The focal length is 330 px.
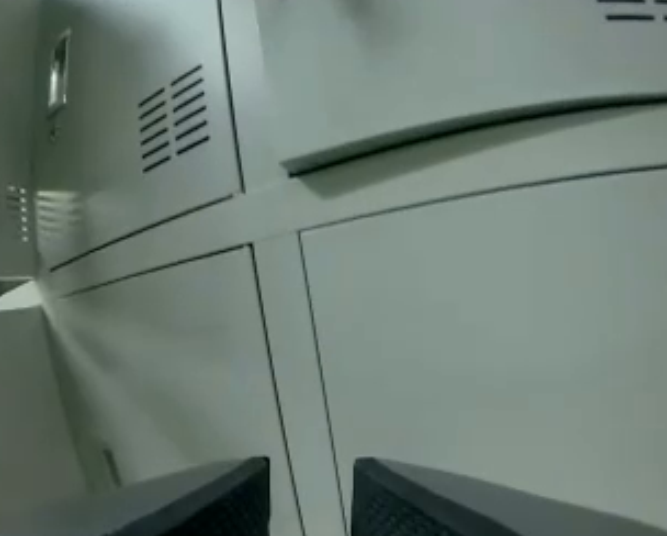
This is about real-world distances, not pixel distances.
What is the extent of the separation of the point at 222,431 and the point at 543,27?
11.56 inches

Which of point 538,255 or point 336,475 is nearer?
point 538,255

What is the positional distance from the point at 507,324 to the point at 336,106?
131 mm

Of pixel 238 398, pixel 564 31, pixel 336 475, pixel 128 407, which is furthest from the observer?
pixel 128 407

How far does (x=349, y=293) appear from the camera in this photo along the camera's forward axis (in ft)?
0.55

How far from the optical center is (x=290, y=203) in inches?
7.08

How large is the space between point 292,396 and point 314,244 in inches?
3.45

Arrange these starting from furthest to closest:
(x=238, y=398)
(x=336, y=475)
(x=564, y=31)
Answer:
(x=238, y=398), (x=336, y=475), (x=564, y=31)

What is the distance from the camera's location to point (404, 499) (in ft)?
0.23

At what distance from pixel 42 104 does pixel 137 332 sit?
316 millimetres

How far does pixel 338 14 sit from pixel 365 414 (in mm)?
214

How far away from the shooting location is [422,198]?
0.510 feet

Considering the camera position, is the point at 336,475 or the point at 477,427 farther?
the point at 336,475

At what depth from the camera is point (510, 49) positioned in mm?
132

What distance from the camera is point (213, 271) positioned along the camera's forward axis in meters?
0.20

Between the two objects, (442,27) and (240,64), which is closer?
(442,27)

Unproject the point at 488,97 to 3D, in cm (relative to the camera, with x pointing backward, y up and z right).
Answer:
(-13.6, 7.7, 7.0)

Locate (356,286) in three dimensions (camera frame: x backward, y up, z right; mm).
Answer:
(-167, -9, 12)

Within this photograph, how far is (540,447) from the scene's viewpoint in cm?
13.4

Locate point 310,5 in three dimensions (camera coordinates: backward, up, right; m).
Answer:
(-0.161, 0.147, -0.011)

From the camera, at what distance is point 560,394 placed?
13.3cm

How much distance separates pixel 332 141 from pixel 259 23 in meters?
0.10

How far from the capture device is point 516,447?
139 millimetres
